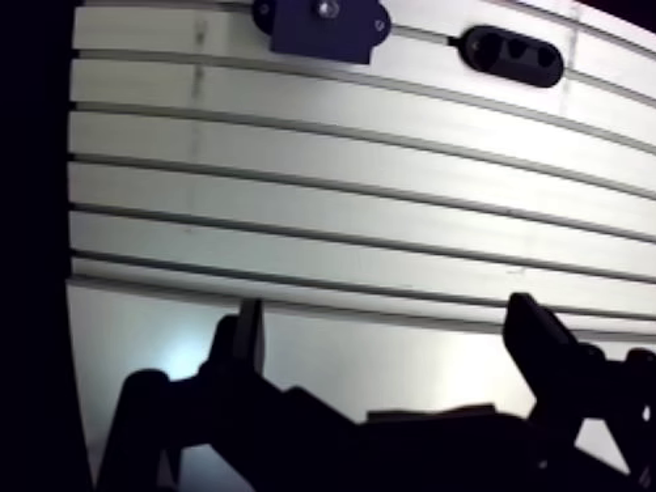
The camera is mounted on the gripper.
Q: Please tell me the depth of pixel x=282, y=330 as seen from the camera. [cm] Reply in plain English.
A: 49.8 cm from the camera.
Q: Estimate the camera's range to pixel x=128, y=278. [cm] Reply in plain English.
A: It's roughly 47.9 cm from the lens.
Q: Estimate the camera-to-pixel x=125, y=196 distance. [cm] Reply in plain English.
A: 45.0 cm, roughly.
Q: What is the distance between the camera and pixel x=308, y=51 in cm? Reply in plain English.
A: Depth: 34.9 cm.
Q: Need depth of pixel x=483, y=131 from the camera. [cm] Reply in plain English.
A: I'd say 44.8 cm.
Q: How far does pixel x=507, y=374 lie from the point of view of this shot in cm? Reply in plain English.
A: Approximately 54.2 cm.
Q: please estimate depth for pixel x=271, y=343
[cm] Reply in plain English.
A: Pixel x=271, y=343 sits about 50.3 cm away.
